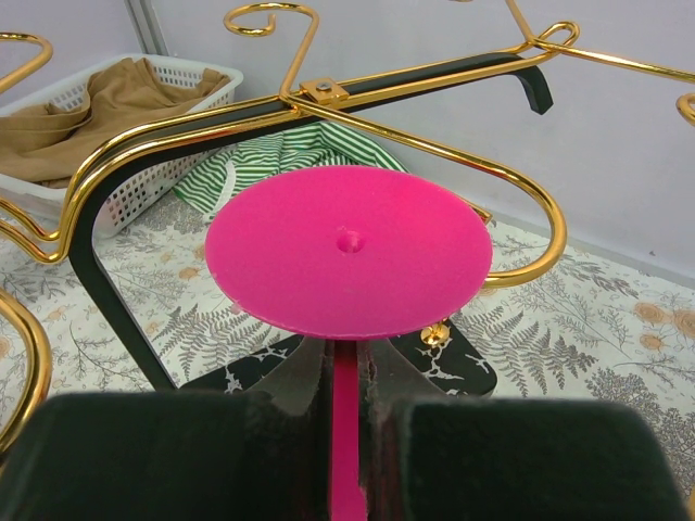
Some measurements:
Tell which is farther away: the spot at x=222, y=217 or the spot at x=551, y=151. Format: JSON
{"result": "spot at x=551, y=151"}
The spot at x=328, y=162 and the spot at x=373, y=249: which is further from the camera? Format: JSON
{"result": "spot at x=328, y=162"}
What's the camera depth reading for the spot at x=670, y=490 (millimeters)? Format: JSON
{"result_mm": 30}
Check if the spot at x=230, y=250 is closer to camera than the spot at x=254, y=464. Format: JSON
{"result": false}
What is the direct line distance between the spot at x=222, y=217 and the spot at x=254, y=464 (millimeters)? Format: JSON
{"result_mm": 81}
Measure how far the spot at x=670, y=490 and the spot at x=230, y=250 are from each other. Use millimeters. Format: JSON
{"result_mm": 96}
